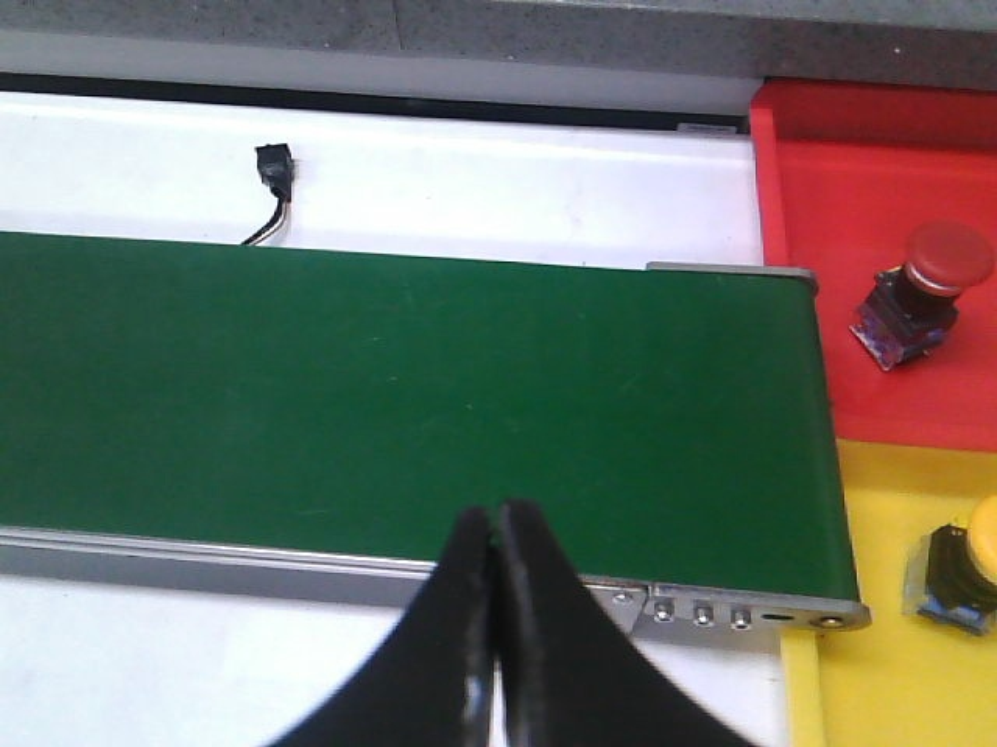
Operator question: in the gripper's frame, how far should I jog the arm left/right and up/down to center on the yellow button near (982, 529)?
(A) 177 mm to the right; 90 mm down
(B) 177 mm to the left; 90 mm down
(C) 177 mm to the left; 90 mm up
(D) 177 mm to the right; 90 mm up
(A) 177 mm to the right; 90 mm down

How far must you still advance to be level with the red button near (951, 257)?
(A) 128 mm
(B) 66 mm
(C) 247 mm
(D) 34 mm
(C) 247 mm

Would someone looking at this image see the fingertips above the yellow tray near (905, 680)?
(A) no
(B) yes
(B) yes

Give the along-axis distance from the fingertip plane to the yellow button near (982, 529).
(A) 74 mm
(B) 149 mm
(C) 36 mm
(B) 149 mm

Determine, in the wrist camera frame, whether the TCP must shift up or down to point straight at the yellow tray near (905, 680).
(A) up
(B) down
(B) down

